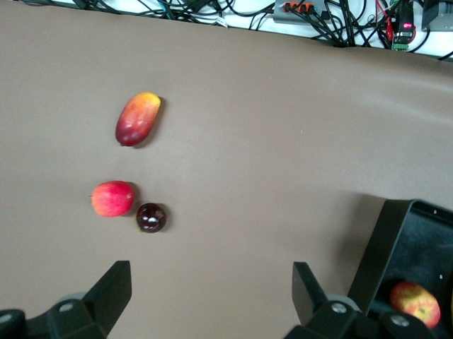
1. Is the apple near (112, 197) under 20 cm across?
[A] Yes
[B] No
A
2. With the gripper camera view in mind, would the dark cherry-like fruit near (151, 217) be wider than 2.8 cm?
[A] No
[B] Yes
B
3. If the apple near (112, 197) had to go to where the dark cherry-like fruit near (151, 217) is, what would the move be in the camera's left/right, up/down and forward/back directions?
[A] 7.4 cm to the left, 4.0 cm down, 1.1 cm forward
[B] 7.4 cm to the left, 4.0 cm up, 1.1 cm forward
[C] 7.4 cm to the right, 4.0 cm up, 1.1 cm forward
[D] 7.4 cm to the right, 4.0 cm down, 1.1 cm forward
D
